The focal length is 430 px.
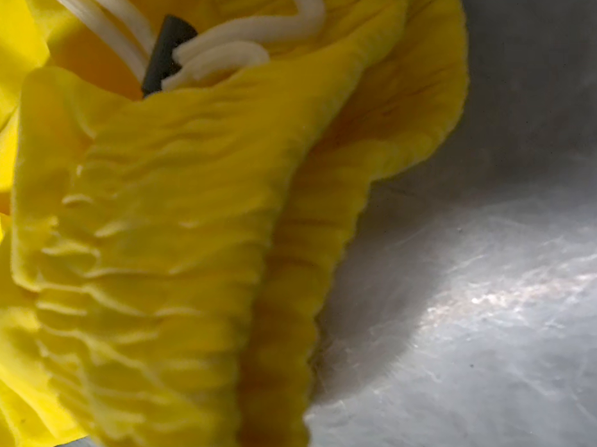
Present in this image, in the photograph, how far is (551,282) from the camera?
0.395 ft

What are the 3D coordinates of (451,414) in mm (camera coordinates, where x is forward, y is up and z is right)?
(150, -63, 52)

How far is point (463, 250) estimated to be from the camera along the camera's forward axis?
0.129 metres

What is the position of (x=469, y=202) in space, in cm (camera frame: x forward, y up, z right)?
(12.3, 0.4, 4.5)

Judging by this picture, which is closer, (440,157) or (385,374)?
(440,157)

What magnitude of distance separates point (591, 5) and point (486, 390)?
0.329ft

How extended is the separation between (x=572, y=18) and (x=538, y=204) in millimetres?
38

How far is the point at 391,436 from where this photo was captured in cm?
16.9

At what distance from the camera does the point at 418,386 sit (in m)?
0.153

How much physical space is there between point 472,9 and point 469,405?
110mm

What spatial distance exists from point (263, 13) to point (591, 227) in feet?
0.300

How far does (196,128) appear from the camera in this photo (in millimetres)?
76

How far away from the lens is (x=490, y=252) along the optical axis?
0.125m

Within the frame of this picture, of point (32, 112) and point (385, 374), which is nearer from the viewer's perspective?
point (32, 112)

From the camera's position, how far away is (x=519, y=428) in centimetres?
14.0

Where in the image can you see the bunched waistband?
(157, 273)

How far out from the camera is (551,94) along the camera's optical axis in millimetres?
107

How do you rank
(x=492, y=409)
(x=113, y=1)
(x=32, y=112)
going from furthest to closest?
(x=492, y=409), (x=113, y=1), (x=32, y=112)
